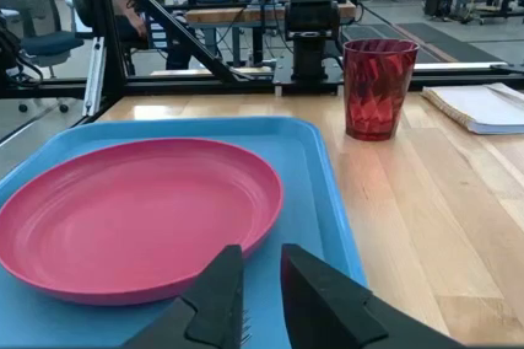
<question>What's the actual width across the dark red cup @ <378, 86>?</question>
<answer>7.6 centimetres</answer>
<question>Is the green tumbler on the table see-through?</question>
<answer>The tumbler is see-through, but it is red rather than green.</answer>
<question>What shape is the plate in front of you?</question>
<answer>The plate is round, with a raised rim.</answer>
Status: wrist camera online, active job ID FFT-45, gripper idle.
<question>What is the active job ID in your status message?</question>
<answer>FFT-45</answer>
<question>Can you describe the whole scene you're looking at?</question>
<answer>A pink plate rests on a blue tray on a light wooden table, with your dark gripper fingers at the bottom of the view. A red tumbler and a white stack that looks like paper or cloth are on the table to the right. Behind the table there are black frame bars, chairs and part of a seated person in a workspace.</answer>
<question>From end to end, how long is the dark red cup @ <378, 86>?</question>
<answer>12.9 centimetres</answer>
